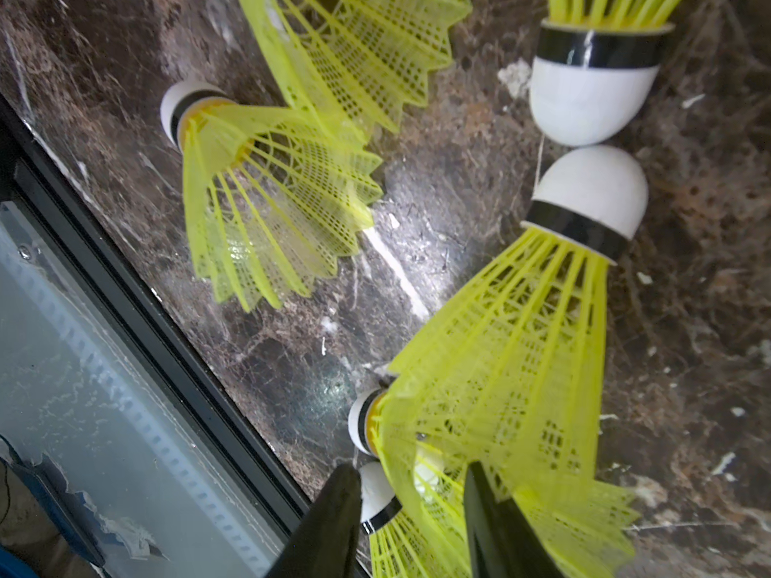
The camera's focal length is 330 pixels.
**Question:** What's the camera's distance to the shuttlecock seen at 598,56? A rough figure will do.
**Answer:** 7 cm

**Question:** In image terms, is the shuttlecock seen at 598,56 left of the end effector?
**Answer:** No

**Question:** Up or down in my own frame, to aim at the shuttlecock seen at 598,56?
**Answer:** Up

